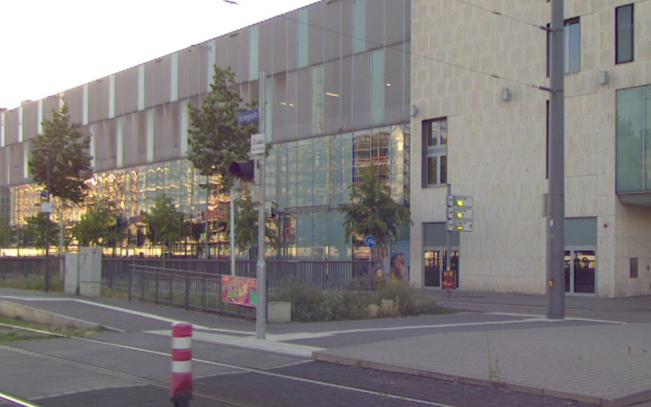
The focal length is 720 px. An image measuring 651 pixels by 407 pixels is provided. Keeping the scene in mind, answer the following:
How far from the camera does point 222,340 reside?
11.6 m

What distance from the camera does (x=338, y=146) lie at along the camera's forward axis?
44.9m

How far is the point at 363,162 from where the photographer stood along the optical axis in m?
37.6

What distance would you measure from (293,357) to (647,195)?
2645 cm

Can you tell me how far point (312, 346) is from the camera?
10828mm

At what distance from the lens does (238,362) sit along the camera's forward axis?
970cm

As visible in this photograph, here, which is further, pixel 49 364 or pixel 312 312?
pixel 312 312

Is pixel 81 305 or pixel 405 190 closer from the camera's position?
pixel 81 305

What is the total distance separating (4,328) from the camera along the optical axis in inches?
542

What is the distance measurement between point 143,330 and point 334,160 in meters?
32.6

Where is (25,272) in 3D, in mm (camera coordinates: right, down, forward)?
(-12476, 2785, 29911)

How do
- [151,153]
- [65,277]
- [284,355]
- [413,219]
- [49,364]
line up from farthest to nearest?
[151,153]
[413,219]
[65,277]
[284,355]
[49,364]

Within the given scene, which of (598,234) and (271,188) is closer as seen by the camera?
(598,234)

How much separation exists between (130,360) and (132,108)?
5549 centimetres

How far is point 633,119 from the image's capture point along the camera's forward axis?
32.1 meters

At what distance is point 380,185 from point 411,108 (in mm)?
4995

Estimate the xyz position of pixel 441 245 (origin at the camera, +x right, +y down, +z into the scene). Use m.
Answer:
(6.22, 2.16, 38.87)

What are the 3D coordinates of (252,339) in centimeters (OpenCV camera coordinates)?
(-119, 214, 1167)

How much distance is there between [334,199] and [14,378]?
36931 mm

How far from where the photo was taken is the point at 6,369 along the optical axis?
8900 mm

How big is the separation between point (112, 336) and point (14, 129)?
74558 mm

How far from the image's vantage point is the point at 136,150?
61.7 metres

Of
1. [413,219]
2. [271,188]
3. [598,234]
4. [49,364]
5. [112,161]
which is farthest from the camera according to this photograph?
[112,161]
